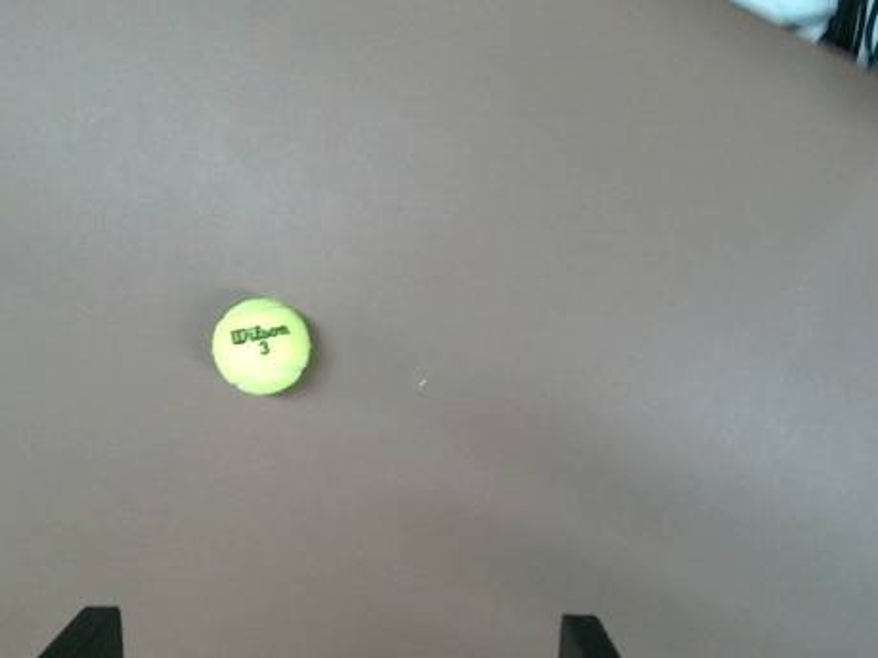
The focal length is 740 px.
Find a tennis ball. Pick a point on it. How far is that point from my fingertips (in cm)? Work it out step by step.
Where the fingertips would meet: pixel (342, 655), depth ≈ 16.4 cm
Tennis ball: pixel (261, 339), depth ≈ 51.3 cm
Ahead = object depth − fingertip depth = 51.3 − 16.4 = 34.9 cm
Right of the fingertips ≈ -7.8 cm
Down from the fingertips ≈ -8.7 cm
Total distance = √(ahead² + right² + down²) = √(34.9² + (-7.8)² + (-8.7)²) = 36.8 cm
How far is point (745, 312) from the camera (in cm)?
56.9
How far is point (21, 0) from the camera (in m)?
0.550
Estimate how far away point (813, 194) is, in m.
0.559
